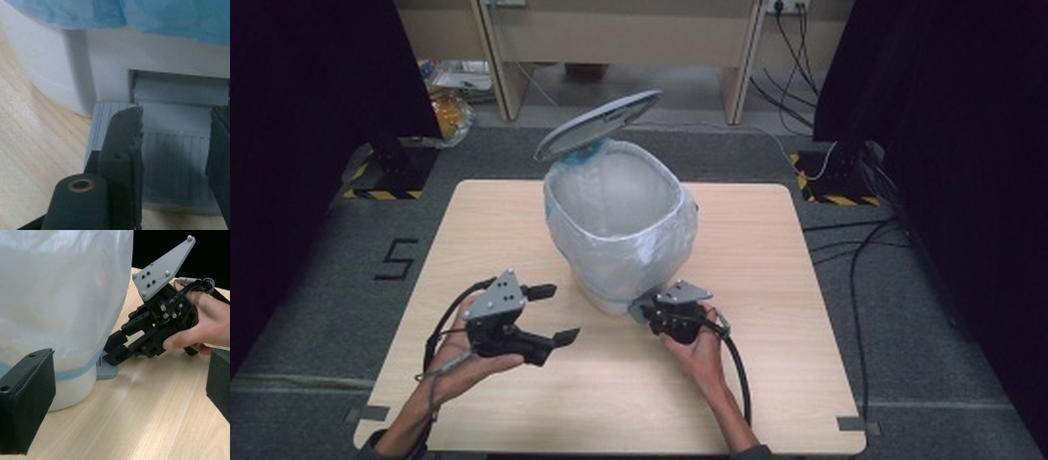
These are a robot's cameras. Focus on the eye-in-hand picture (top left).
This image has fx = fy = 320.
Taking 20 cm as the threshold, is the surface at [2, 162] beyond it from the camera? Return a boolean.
False
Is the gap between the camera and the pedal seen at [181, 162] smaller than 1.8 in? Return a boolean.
False
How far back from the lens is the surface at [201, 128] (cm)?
10.1 cm from the camera.
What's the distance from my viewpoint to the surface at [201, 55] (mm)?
Estimated at 101 mm.
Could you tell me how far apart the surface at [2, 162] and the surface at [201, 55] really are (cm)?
About 8.9 cm.
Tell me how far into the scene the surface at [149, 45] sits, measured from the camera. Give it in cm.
Roughly 10.1 cm from the viewpoint.
